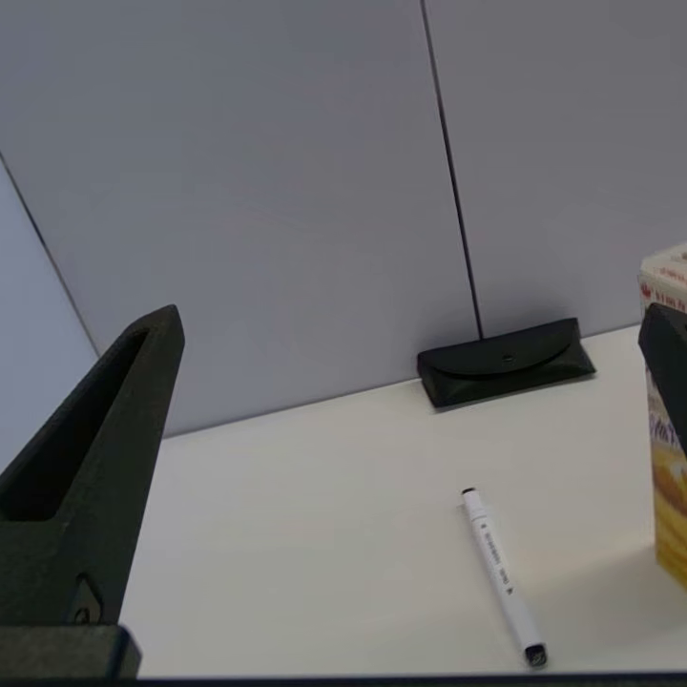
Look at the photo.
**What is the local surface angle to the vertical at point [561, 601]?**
around 90°

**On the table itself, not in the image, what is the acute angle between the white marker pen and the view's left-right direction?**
around 85°

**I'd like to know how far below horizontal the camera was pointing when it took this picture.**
around 25°

